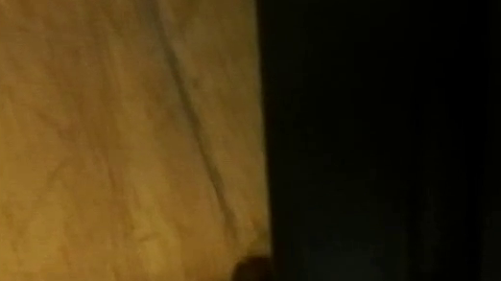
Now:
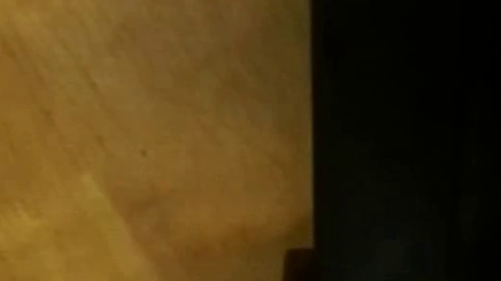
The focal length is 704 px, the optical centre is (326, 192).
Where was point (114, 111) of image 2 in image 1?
out of view
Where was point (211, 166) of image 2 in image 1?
out of view
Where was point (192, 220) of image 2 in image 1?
out of view
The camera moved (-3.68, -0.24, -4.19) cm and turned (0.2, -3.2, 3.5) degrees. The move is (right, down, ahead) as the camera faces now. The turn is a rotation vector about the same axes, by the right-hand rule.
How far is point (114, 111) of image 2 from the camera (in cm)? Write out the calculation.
Match in image 1: out of view, so can't triangulate
Depth by eye ~ 18.6 cm
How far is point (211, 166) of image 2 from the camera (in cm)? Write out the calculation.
Match in image 1: out of view, so can't triangulate
Depth by eye ~ 19.2 cm
